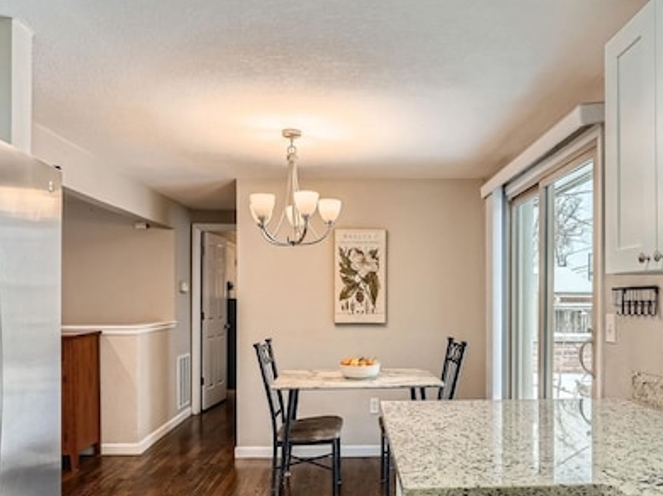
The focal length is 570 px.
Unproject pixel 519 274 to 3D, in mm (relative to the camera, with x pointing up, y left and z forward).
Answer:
(-194, -1351, 4045)

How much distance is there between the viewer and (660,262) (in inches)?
60.0

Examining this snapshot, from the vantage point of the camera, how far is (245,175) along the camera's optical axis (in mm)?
4595

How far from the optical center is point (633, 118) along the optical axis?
1.69 m

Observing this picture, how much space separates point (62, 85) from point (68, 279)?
10.9ft

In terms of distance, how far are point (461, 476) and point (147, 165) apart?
12.1 feet

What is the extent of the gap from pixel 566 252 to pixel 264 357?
1.98m

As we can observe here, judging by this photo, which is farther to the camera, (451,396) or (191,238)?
(191,238)

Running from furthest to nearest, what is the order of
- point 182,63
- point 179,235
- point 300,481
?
point 179,235 > point 300,481 > point 182,63

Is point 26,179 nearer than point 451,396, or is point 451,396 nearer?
point 26,179

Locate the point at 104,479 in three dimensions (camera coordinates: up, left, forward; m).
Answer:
(-1.63, 1.58, 3.97)

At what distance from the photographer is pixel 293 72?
2552mm

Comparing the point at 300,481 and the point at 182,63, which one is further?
the point at 300,481

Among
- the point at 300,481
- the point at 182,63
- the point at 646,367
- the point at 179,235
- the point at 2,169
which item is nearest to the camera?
the point at 2,169

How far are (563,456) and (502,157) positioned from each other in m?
2.97

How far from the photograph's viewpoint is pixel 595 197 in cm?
262

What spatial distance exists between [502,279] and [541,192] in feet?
3.14

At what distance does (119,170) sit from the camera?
177 inches

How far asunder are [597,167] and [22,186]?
2275 millimetres

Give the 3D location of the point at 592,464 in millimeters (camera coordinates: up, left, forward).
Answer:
(-509, -613, 1275)

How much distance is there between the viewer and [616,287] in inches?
92.7

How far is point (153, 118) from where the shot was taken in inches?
126

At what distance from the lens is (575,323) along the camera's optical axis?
2988 millimetres
